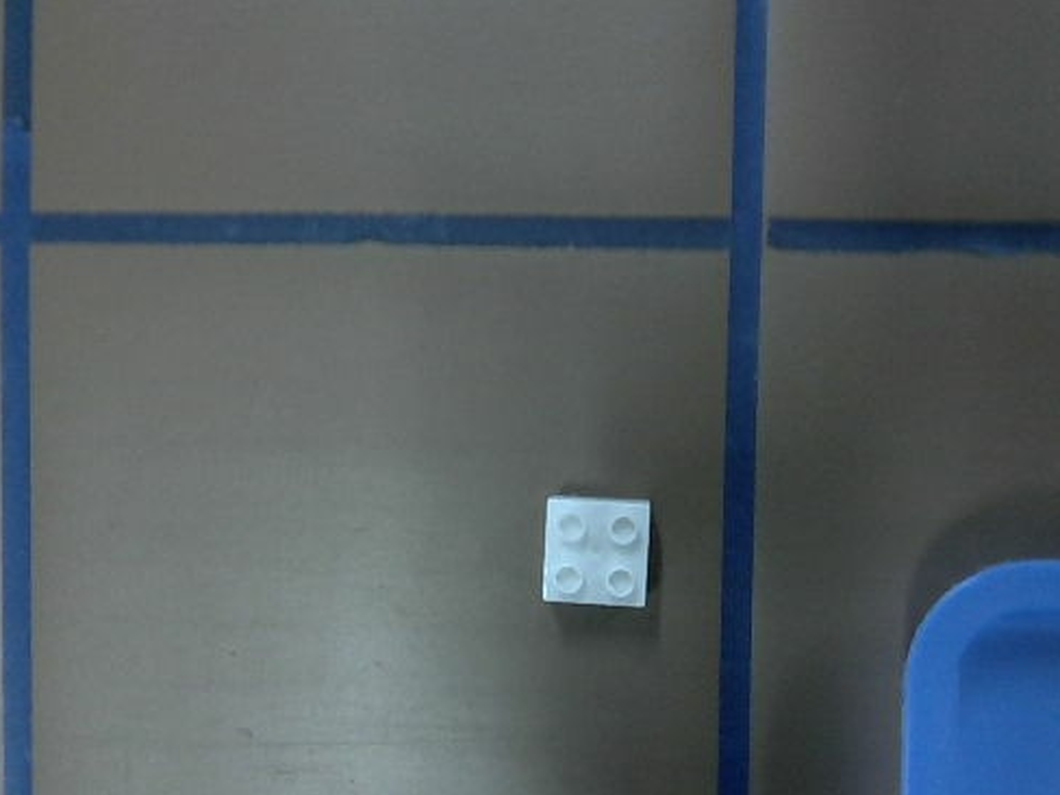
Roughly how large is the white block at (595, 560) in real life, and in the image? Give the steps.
True size: about 3.3 cm
Edge pixels: (593, 602), (599, 498)
Size in the image = sqrt((599 - 593)^2 + (602 - 498)^2) = 104 px
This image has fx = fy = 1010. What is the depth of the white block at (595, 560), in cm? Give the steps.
Depth = focal length * true size / size in the image = 1010 * 3.3 / 104 = 32.0 cm
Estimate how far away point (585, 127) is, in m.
0.323
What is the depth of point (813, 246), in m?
0.321
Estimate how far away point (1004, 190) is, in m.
0.315
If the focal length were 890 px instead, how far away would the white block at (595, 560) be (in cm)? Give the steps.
Depth = focal length * true size / size in the image = 890 * 3.3 / 104 = 28.2 cm
